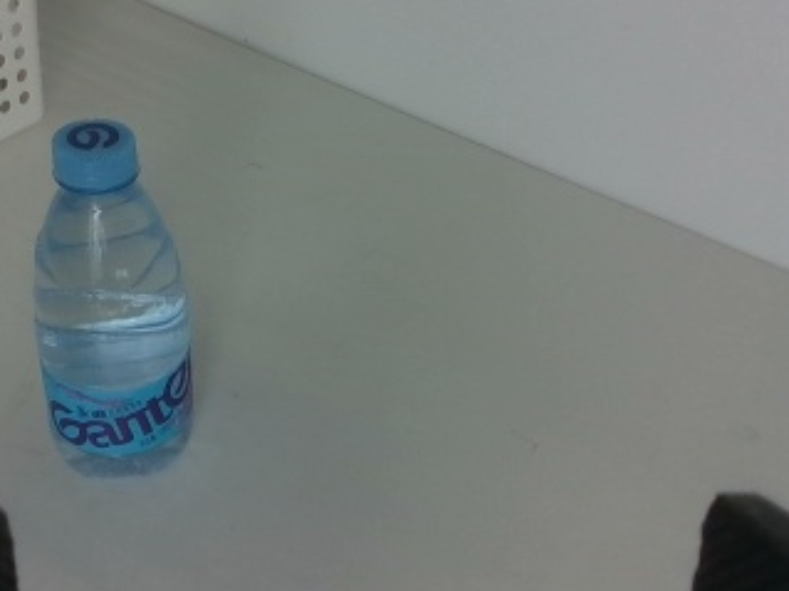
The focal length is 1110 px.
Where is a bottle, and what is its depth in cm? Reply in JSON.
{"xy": [112, 317], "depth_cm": 43.7}
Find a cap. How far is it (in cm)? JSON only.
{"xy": [95, 144], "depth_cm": 41.6}
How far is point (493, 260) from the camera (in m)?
0.65
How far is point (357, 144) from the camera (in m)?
0.75
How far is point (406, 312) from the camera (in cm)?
60.7
